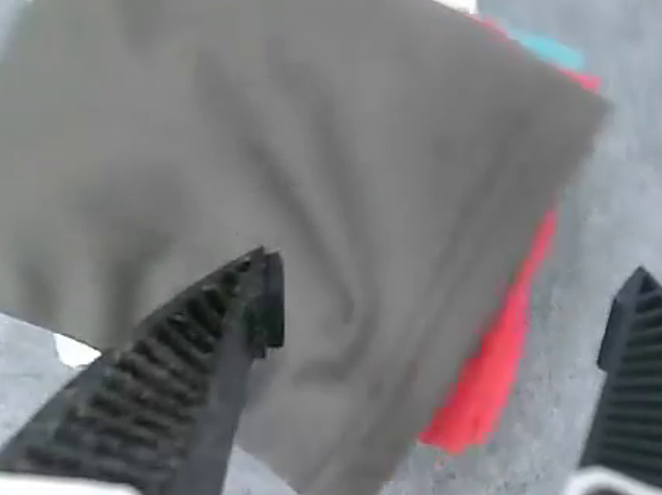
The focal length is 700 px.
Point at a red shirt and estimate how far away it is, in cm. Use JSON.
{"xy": [496, 372], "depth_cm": 22.5}
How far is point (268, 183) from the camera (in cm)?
21.7
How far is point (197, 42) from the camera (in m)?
0.217
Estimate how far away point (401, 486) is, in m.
0.300
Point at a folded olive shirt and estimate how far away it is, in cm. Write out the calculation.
Position in the image: (244, 140)
Endpoints: (3, 44), (492, 319)
Apparent size = √((492 − 3)² + (319 − 44)²) = 561 px
Real size ≈ 16.9 cm
Distance = focal length × real size / apparent size = 700 × 16.9 / 561 = 21.1 cm
